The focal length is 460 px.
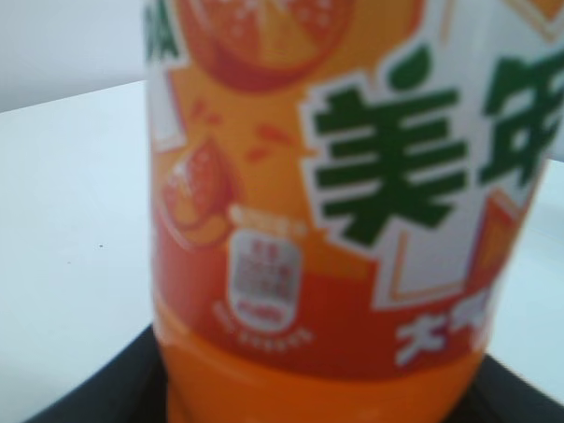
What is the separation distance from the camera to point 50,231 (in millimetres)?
324

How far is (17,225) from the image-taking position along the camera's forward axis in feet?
1.06

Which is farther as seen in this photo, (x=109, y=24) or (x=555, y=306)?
(x=109, y=24)

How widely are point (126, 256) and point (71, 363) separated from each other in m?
0.09

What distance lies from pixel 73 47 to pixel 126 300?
18.58 inches

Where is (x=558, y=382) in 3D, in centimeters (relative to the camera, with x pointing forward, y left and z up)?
(27.1, -16.2, -10.0)

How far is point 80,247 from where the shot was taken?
0.31 m

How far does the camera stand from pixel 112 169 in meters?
0.42

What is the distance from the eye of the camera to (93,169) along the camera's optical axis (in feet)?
1.36

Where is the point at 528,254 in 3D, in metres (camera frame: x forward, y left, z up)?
(0.395, -0.211, -0.037)

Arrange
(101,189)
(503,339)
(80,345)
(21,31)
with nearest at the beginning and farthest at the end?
1. (80,345)
2. (503,339)
3. (101,189)
4. (21,31)

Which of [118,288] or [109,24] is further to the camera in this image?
[109,24]

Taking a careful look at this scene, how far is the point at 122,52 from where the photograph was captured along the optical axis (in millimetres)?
688

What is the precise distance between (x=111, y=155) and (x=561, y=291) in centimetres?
40.4

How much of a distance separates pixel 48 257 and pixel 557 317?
346mm

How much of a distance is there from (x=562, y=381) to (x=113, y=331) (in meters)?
0.26

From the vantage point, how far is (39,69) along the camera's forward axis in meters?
0.58

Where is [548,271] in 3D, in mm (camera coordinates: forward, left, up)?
(376, -217, -48)

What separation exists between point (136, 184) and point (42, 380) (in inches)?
8.23

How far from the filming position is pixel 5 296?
263mm

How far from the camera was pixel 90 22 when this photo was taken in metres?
0.62

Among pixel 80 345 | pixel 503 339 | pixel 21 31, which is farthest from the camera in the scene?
pixel 21 31

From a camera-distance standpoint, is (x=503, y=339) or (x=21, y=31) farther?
(x=21, y=31)
